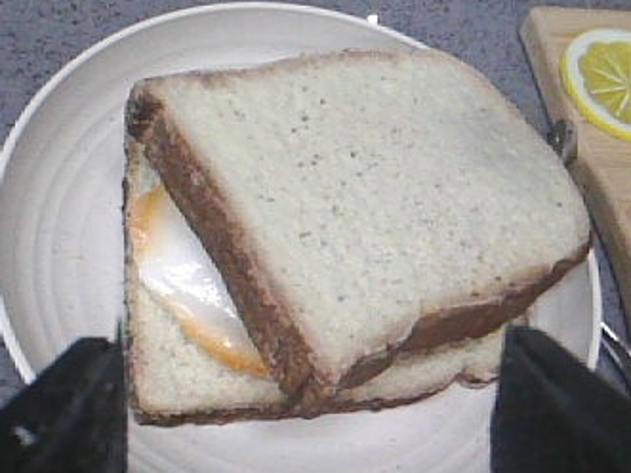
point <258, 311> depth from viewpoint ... 26 cm
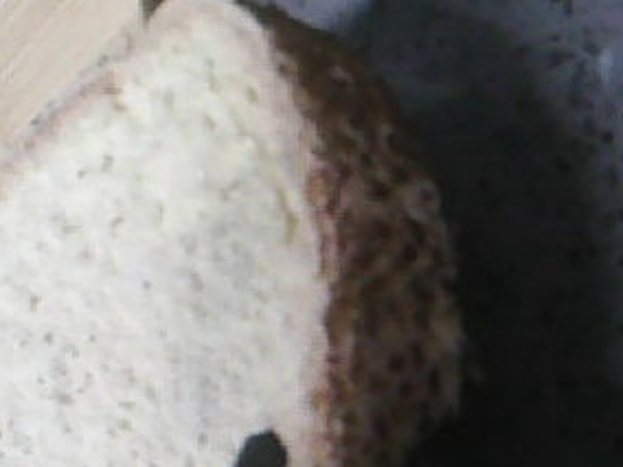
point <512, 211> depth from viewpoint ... 14 cm
